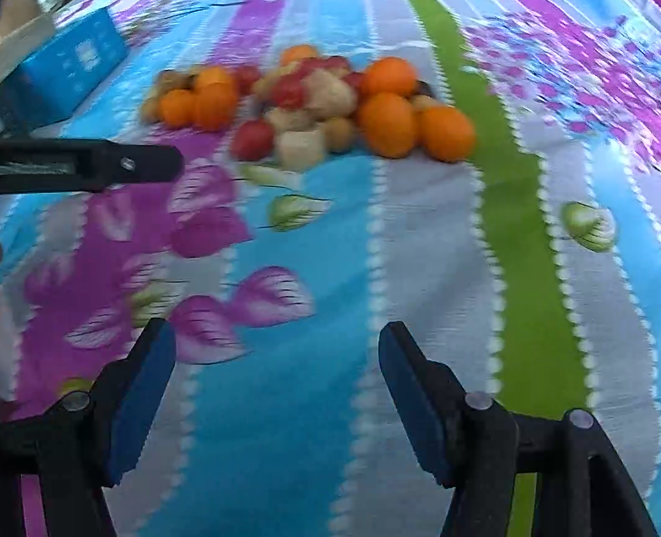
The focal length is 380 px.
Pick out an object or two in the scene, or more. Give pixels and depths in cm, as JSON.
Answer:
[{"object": "blue box", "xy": [76, 63], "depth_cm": 30.7}]

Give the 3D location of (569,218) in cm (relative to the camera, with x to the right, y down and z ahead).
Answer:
(14.3, -2.5, 19.1)

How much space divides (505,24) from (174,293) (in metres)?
0.470

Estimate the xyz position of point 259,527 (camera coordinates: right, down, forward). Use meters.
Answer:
(-0.023, 0.101, 0.120)

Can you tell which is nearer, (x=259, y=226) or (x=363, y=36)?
(x=259, y=226)

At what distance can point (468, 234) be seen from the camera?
191 mm

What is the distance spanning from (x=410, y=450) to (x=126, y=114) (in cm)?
35.1

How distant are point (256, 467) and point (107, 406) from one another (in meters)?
0.084

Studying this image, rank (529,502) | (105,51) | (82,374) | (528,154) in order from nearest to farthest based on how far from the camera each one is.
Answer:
(529,502)
(82,374)
(528,154)
(105,51)

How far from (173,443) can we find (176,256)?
0.104 meters

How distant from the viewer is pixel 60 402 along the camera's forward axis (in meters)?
0.064

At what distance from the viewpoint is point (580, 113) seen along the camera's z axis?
0.804 ft

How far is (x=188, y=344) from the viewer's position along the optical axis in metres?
0.166

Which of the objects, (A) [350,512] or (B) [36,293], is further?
(B) [36,293]

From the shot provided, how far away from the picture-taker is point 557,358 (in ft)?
0.474

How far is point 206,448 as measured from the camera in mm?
138

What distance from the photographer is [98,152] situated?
10.7 cm

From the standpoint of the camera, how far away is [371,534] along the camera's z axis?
118mm
